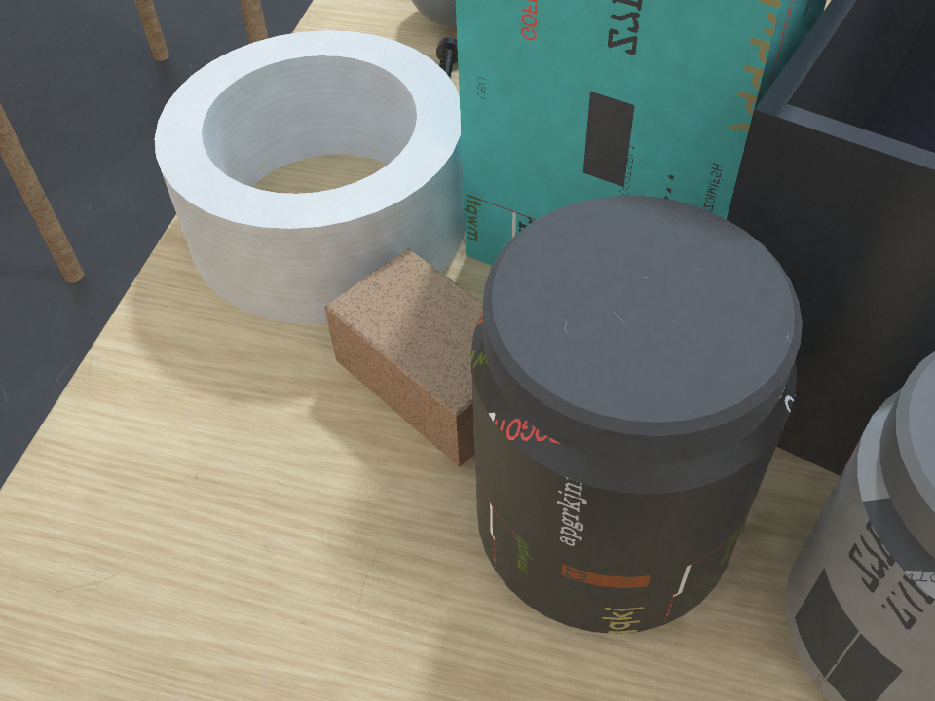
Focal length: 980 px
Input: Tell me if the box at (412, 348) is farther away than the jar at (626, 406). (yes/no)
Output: yes
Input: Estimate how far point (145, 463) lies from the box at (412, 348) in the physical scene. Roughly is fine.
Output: In the real scene, the box at (412, 348) and point (145, 463) are separated by 0.10 m, point to point.
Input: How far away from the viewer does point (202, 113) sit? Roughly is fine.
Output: Measured from the camera, point (202, 113) is 0.35 m away.
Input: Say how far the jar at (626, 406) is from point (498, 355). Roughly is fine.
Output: The estimated distance from point (498, 355) to the jar at (626, 406) is 0.03 m.
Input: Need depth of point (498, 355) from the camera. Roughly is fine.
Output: Relative to the camera, point (498, 355) sits at a depth of 0.21 m.
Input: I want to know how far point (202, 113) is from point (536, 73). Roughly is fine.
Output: Between point (202, 113) and point (536, 73), the distance is 0.13 m.
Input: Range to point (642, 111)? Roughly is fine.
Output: The depth of point (642, 111) is 0.28 m.
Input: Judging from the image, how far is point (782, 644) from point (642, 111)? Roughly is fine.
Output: distance from point (782, 644) to point (642, 111) is roughly 0.16 m
